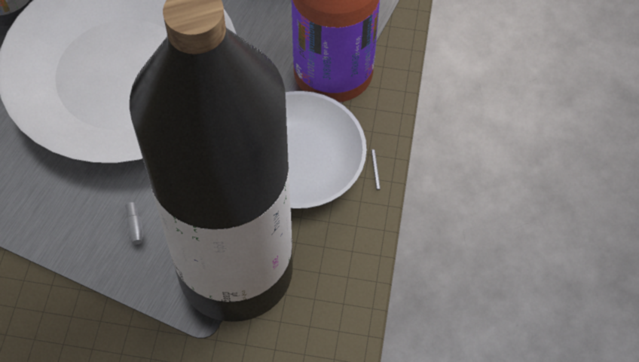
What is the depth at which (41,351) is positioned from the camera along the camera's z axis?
739mm

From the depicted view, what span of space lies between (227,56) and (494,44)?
4.155ft

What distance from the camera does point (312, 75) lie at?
32.15 inches

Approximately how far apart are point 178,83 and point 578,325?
1.092 metres

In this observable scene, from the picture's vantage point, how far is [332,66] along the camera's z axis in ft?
2.618

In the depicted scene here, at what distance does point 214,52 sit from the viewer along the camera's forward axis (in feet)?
1.668

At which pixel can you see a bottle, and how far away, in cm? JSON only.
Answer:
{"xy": [217, 161], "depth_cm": 54.4}

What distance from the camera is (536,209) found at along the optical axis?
157.1cm

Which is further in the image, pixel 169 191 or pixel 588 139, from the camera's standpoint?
pixel 588 139

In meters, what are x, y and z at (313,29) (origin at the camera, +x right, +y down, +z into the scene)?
(-0.004, -0.115, 0.763)

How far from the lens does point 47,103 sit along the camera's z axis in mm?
831

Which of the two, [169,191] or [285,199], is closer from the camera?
[169,191]

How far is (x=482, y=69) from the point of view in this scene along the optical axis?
1.700 meters

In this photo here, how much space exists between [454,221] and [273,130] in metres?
1.036

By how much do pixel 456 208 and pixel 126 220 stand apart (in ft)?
2.860

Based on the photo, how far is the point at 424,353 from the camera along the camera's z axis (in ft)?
4.779

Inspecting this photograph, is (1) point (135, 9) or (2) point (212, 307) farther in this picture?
(1) point (135, 9)

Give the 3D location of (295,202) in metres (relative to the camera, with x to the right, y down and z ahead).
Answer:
(-0.019, 0.017, 0.782)
